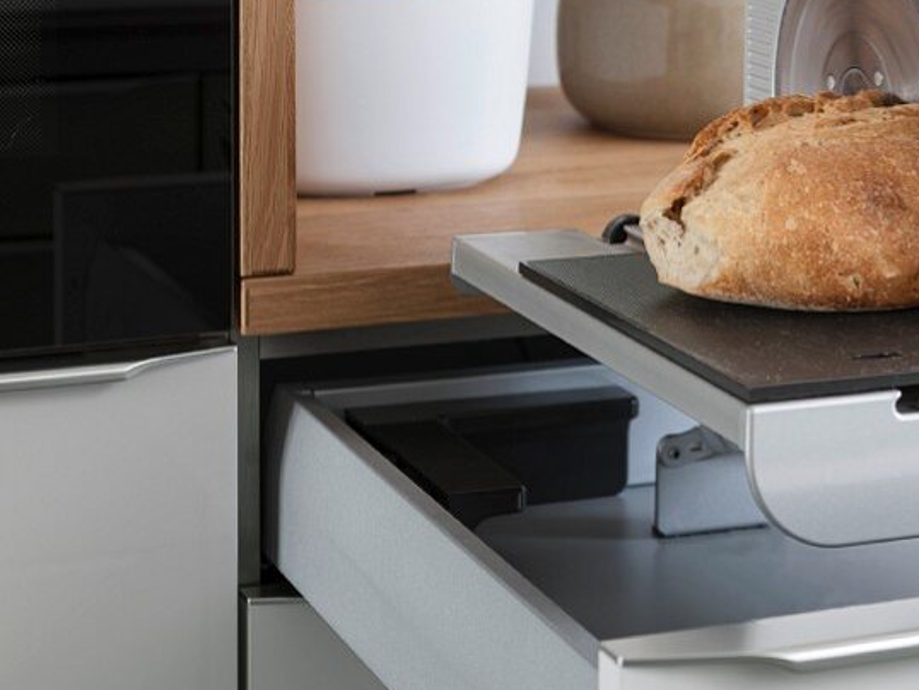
[request] the loaf of bread at (834, 209) vs the beige ceramic plant pot at (653, 43), which is further away
[reply] beige ceramic plant pot
[request] How far is the beige ceramic plant pot at (653, 43) away from the loaf of bread at (834, 209)? Measure in m. Round it.
[reply] 0.7
